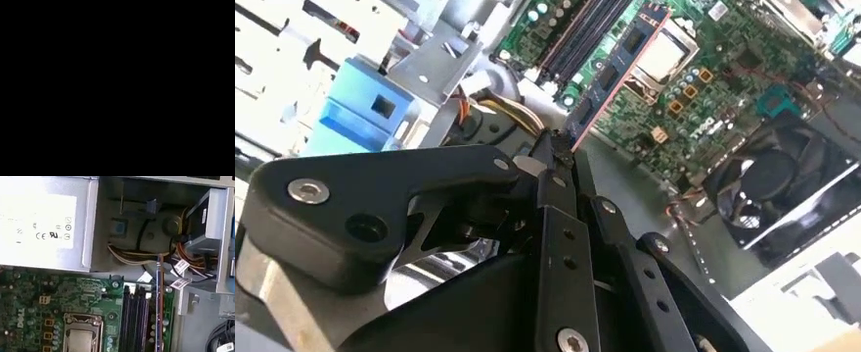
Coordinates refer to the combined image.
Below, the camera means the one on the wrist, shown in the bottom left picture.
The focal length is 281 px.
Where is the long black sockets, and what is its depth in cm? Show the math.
Position in the image: (136, 327)
Edges: (119, 334), (145, 336)
Apparent size = sqrt((145 - 119)^2 + (336 - 334)^2) = 26 px
Actual size ≈ 3.5 cm
Distance = focal length * actual size / apparent size = 281 * 3.5 / 26 = 37.8 cm
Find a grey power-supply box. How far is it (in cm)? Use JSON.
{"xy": [17, 221], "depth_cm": 22.8}
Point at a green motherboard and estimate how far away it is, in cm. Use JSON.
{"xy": [32, 321], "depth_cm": 37.0}
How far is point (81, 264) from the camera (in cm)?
23.1
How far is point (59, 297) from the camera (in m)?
0.375
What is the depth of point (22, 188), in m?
0.227
